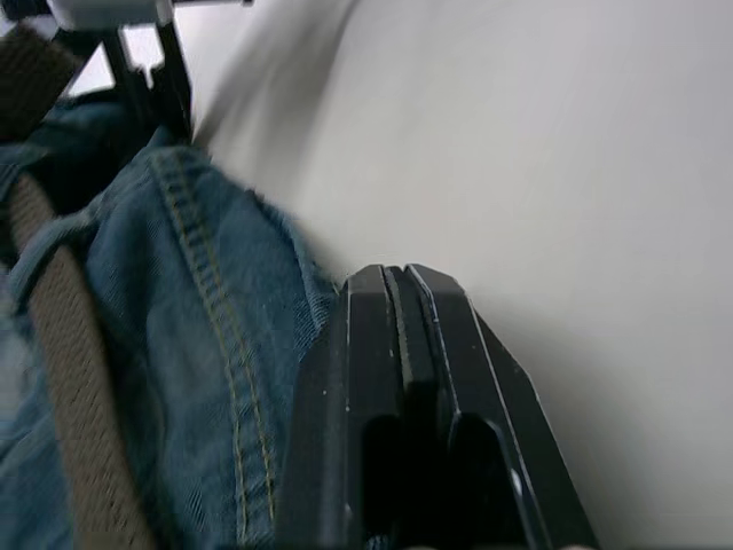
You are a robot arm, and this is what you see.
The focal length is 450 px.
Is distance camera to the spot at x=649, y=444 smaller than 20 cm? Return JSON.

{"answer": true}

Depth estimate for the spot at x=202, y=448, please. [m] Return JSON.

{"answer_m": 0.101}

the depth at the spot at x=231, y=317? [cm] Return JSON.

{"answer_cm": 12.1}

